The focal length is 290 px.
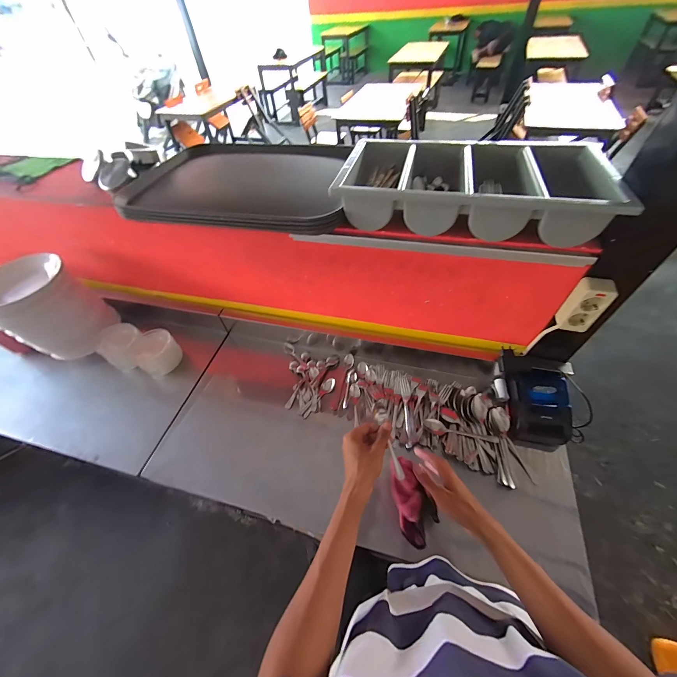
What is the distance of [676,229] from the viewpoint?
1.617 ft

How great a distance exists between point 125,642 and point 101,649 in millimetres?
105

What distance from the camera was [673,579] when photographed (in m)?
1.230

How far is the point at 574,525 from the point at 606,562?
1.109 meters

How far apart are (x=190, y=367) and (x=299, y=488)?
547 mm

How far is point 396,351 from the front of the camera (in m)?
0.935

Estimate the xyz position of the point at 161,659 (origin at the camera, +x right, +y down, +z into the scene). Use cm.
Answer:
(-72.3, 131.1, 120.2)

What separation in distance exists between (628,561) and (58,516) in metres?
2.728

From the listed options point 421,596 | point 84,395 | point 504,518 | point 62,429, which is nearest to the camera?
point 421,596

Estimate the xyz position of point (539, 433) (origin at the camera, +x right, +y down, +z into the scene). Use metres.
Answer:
(0.481, 0.228, 0.704)

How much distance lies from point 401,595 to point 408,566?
0.161m

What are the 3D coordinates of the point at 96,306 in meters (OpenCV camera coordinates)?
(-0.855, -0.112, 1.041)

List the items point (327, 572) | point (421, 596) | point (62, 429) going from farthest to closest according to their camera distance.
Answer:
point (62, 429)
point (421, 596)
point (327, 572)

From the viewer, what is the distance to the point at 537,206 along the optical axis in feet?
1.634

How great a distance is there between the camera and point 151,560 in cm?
142.8

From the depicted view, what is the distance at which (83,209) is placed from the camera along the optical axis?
89.2cm

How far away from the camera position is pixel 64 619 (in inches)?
52.56

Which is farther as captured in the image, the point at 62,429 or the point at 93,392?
the point at 93,392

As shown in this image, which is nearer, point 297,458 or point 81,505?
point 297,458

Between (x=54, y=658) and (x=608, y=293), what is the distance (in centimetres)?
234.3

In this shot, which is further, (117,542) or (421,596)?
(117,542)

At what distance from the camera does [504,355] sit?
0.756 m

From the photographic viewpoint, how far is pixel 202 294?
1021mm
